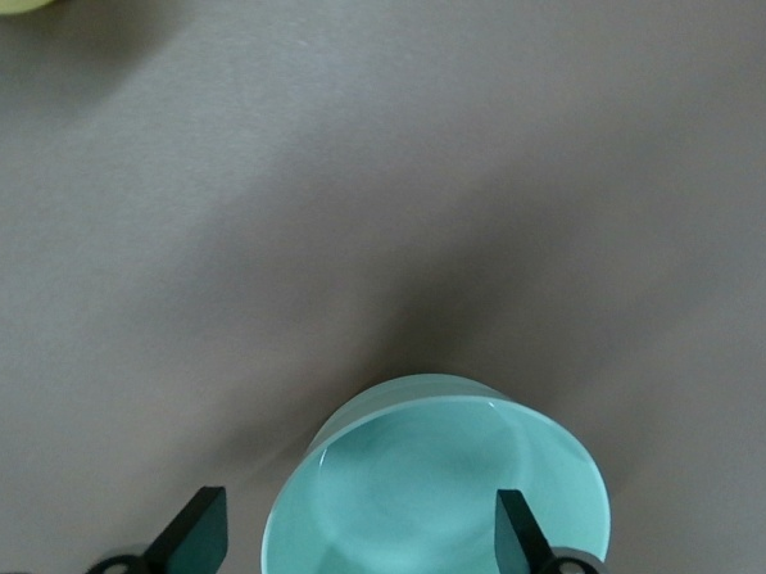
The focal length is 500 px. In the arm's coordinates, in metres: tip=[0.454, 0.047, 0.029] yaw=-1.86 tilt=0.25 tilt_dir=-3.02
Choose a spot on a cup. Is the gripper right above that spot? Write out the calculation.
Cup: at (380, 527)
Spot straight below the gripper: (358, 442)
Gap right in the picture ≈ 0.007 m
Gap up in the picture ≈ -0.041 m
Picture right, in the arm's axes = (cos(yaw), sin(yaw)) = (cos(-1.86), sin(-1.86)) = (-0.285, -0.958)
Picture up, in the arm's axes = (-sin(yaw), cos(yaw)) = (0.958, -0.285)
Move = gap right * picture right + gap up * picture up = 0.007 * (-0.285, -0.958) + (-0.041) * (0.958, -0.285) = (-0.041, 0.005) m
Target = tip + move = (0.454, 0.047) + (-0.041, 0.005) = (0.413, 0.052) m
Length of the move = sqrt((-0.041)^2 + 0.005^2) = 0.041 m
Lined up (within 0.02 m)? 0.041 >= 0.02, so no
